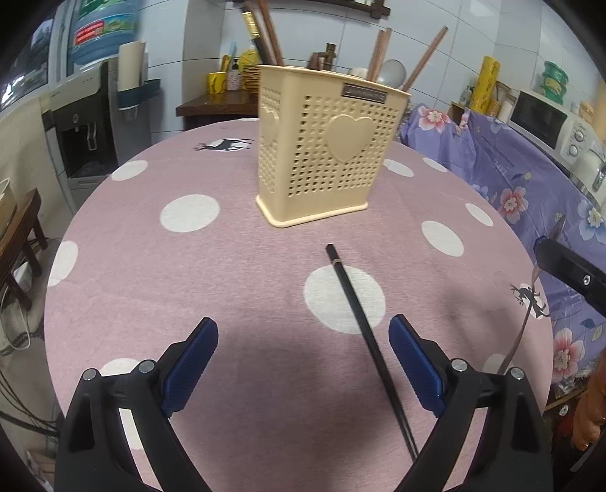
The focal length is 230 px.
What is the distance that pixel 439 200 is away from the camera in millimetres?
352

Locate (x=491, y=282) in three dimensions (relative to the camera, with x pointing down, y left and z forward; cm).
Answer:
(3.8, -24.6, 23.0)

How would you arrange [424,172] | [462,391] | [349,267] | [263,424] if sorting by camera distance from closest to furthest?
[462,391], [263,424], [349,267], [424,172]

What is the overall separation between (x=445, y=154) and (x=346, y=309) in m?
0.811

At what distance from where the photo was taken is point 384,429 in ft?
0.386

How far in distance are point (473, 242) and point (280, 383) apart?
1.075ft

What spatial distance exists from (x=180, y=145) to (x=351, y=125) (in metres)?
0.345

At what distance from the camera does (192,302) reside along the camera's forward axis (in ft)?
0.542

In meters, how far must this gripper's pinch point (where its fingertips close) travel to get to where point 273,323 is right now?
0.045

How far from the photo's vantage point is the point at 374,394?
0.445 feet

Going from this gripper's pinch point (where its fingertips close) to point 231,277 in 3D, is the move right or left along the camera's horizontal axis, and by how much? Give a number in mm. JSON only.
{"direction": "left", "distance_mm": 60}

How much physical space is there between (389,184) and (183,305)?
1.095 feet

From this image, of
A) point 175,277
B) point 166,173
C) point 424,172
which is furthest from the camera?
point 424,172

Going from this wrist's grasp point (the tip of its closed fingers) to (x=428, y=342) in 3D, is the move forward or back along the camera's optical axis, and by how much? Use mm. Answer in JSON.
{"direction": "back", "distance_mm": 49}

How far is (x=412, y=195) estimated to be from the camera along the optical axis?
13.36 inches

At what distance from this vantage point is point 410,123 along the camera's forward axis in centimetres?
69.3

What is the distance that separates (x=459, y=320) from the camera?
0.186 m

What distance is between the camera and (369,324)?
0.172 m

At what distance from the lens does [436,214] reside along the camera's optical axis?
314 millimetres

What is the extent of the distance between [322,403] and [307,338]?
0.049m

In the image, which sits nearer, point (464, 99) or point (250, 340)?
point (250, 340)

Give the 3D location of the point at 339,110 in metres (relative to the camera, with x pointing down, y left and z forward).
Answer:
(-0.117, -0.029, 0.163)

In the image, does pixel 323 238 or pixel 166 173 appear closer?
pixel 323 238

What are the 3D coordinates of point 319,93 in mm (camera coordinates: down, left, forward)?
(-120, -12, 144)

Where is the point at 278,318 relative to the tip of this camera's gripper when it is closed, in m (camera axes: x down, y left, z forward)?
(0.014, 0.019, 0.038)

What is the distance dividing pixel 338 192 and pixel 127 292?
0.231 meters
